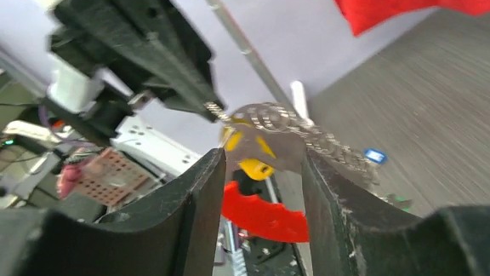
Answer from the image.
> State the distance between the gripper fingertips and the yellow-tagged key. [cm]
7.5
